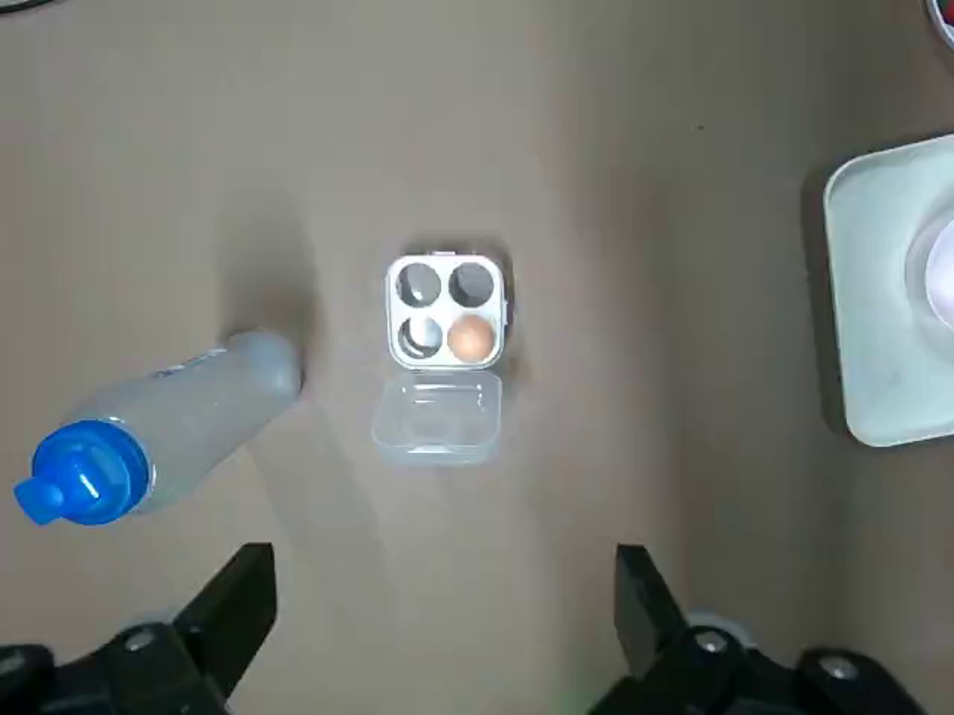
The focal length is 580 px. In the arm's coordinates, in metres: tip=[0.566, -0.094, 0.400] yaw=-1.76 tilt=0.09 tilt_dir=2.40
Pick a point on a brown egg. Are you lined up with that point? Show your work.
Brown egg: at (471, 334)
Going straight down, the gripper lands at: (497, 338)
Error right in the image ≈ -0.021 m
Error up in the image ≈ 0.005 m
Image right, in the arm's axes = (cos(yaw), sin(yaw)) = (cos(-1.76), sin(-1.76)) = (-0.188, -0.982)
Image up, in the arm's axes = (-sin(yaw), cos(yaw)) = (0.982, -0.188)
Move = error right × image right + error up × image up = -0.021 × (-0.188, -0.982) + 0.005 × (0.982, -0.188) = (0.009, 0.020) m
Target = tip + move = (0.566, -0.094) + (0.009, 0.020) = (0.575, -0.074) m
Length of the move = √(0.009² + 0.020²) = 0.022 m
Lined up (within 0.02 m)? 0.022 ≥ 0.02, so no
